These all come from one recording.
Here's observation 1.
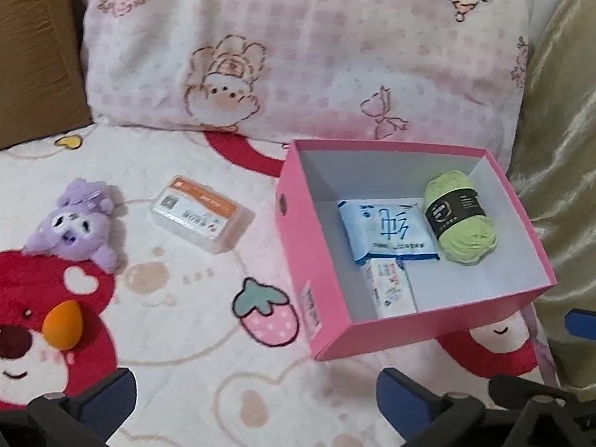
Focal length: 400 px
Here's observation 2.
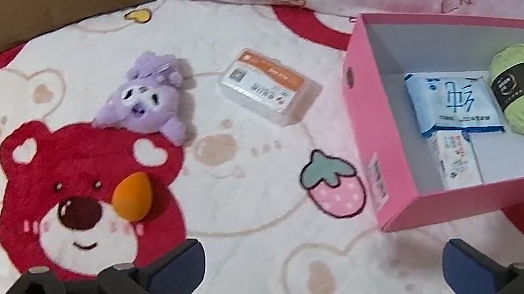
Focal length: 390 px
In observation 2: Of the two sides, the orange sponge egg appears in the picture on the left.
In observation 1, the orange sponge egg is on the left.
